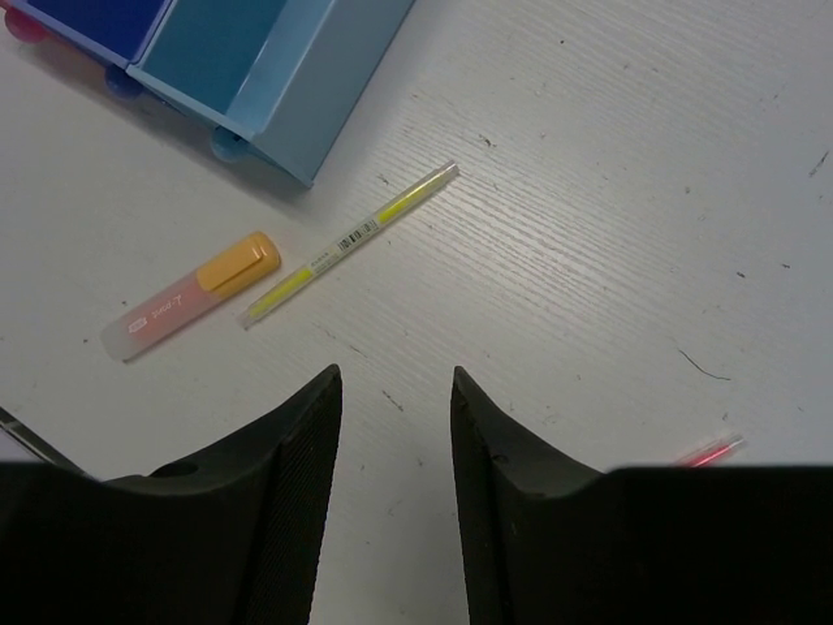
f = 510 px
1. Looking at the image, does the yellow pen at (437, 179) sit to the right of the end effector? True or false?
True.
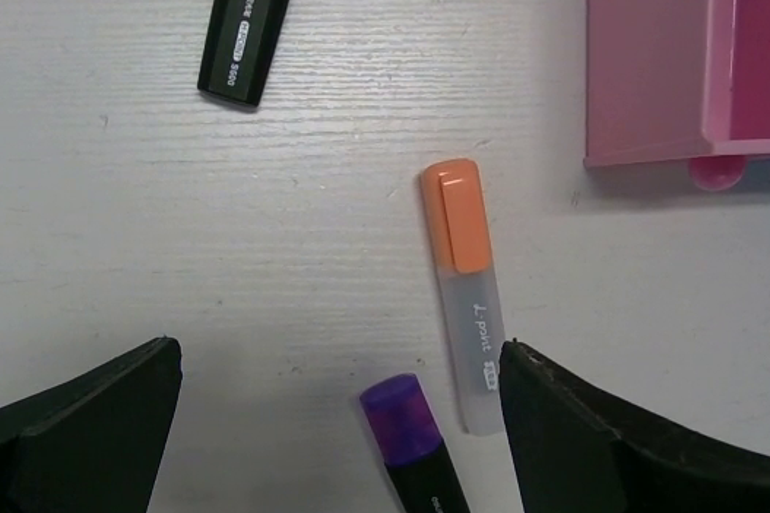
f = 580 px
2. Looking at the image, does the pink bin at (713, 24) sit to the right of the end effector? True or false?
True.
